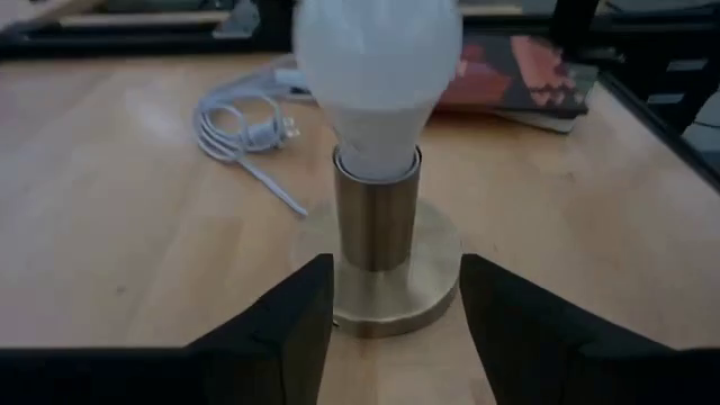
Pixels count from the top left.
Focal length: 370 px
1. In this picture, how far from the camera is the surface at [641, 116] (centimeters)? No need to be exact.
33 cm
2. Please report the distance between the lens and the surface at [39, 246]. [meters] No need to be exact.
0.23 m
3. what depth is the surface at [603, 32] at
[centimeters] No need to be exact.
44 cm
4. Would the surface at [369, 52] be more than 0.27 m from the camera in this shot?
no
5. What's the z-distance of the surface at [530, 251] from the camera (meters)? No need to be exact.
0.22 m
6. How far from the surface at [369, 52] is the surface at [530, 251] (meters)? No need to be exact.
0.17 m
